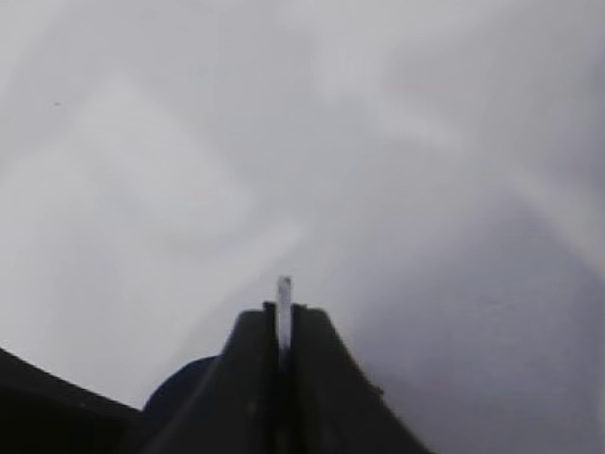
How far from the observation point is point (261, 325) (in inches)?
4.28

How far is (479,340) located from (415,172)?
0.092m

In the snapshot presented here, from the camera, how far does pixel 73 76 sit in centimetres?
52.5

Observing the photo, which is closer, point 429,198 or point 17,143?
point 429,198

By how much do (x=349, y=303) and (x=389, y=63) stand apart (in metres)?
0.137

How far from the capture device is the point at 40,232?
0.480 m

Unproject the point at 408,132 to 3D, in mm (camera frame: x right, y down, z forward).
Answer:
(55, -49, 379)

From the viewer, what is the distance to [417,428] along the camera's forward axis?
0.322 m

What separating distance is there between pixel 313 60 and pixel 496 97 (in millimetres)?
115

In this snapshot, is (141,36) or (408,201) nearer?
(408,201)

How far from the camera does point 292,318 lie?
0.111 meters

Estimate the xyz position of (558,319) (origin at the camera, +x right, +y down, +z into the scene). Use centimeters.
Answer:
(10.7, 3.9, 31.1)

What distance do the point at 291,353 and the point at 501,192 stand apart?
0.862 ft

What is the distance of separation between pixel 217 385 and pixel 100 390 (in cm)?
34.0

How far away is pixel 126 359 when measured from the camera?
1.338 feet

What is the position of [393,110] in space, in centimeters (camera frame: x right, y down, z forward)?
(4.9, -6.2, 38.8)

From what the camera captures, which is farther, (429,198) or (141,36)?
(141,36)

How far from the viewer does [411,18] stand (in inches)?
15.91

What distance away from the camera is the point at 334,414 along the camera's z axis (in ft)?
0.281

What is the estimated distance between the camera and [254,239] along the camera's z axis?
399mm
